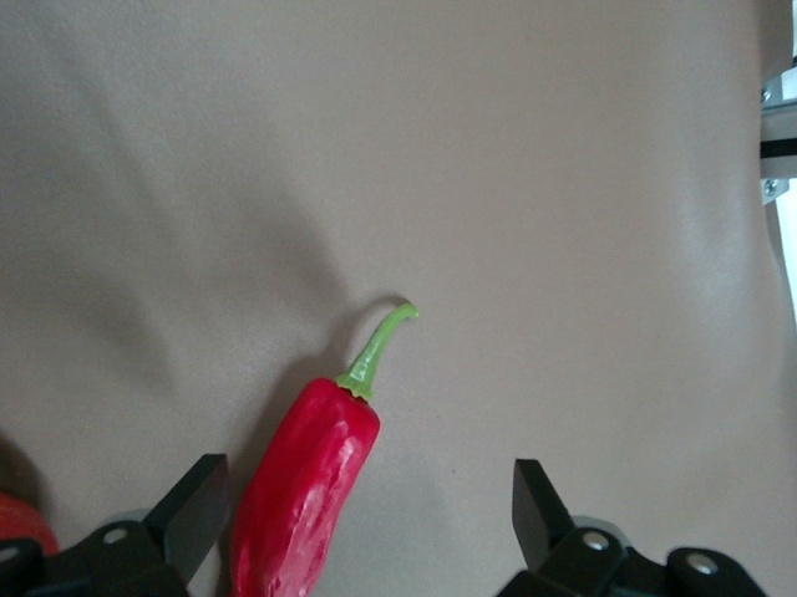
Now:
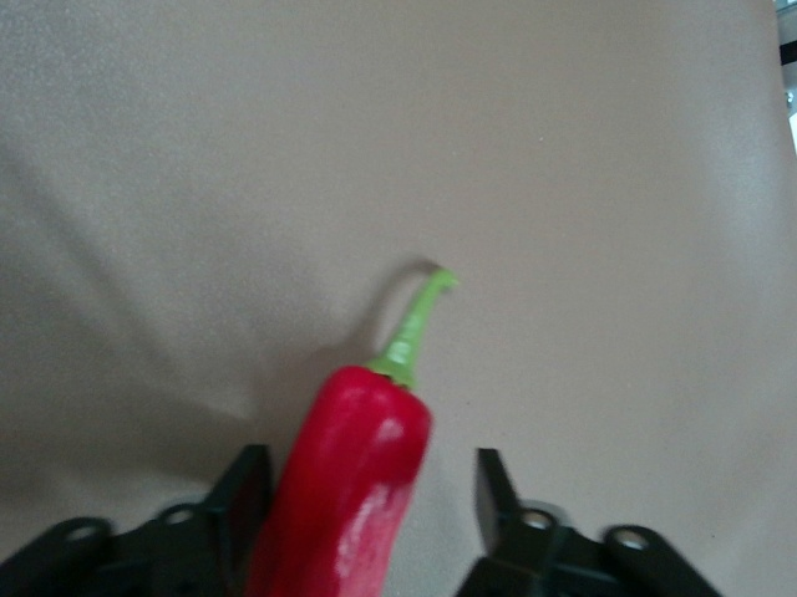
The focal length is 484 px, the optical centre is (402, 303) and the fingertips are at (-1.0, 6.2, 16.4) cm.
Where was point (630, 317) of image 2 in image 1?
[591, 362]
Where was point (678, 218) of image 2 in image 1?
[645, 283]
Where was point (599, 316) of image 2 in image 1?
[562, 358]
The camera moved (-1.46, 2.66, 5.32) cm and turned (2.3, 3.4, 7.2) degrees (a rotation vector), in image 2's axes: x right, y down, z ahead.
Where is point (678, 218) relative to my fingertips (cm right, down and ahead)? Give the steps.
Same point in image 1: (645, 283)
Lens distortion: small
Without the rotation = (645, 283) rotated by (-2.3, -3.4, -7.2) degrees = (607, 275)
Parallax in x = 607 - 678 = -71 px
Pixels from centre = 607 - 402 = 205 px
Depth = (focal length * move right - pixels from centre * move ahead) / parallax = (484 * (-1.46) - 205 * 5.32) / (-71) = (-706.64 - 1090.6) / (-71) = -1797.24 / (-71) = 25.3 cm
Right of the camera = (x - centre x) * depth / focal length = (678 - 402) * 25.3 / 484 = 14.4 cm
Down from the camera = (y - centre y) * depth / focal length = (218 - 303) * 25.3 / 484 = -4.4 cm
From the fingertips = (right, down, depth) - fingertips = (14.4, -4.4, 25.3) - (-1.0, 6.2, 16.4) = (15.4, -10.6, 8.9) cm
Between the fingers? no
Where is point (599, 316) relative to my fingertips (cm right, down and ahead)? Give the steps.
Same point in image 1: (562, 358)
Lens distortion: small
Without the rotation = (562, 358) rotated by (-2.3, -3.4, -7.2) degrees = (538, 358)
Parallax in x = 538 - 599 = -61 px
Pixels from centre = 538 - 402 = 136 px
Depth = (focal length * move right - pixels from centre * move ahead) / parallax = (484 * (-1.46) - 136 * 5.32) / (-61) = (-706.64 - 723.52) / (-61) = -1430.16 / (-61) = 23.4 cm
Right of the camera = (x - centre x) * depth / focal length = (599 - 402) * 23.4 / 484 = 9.5 cm
Down from the camera = (y - centre y) * depth / focal length = (316 - 303) * 23.4 / 484 = 0.6 cm
From the fingertips = (right, down, depth) - fingertips = (9.5, 0.6, 23.4) - (-1.0, 6.2, 16.4) = (10.5, -5.6, 7.0) cm
Between the fingers? no
